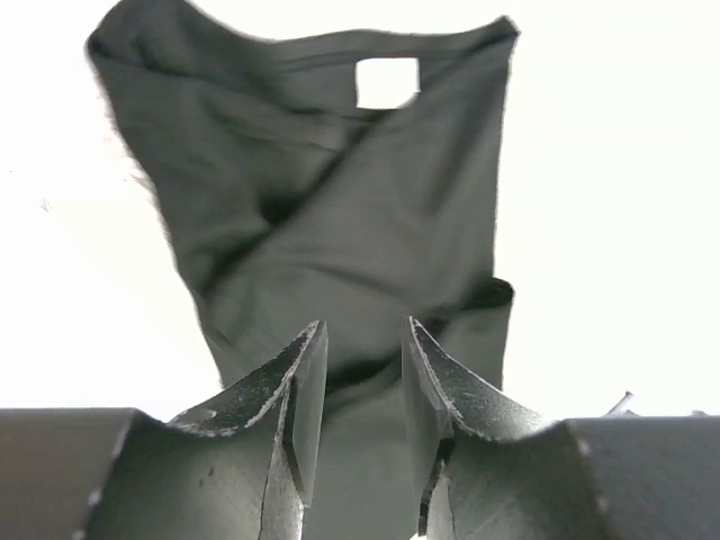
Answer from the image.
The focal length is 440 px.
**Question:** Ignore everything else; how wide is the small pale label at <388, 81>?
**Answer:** Roughly 0.025 m

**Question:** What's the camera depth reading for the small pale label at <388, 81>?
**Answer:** Roughly 0.235 m

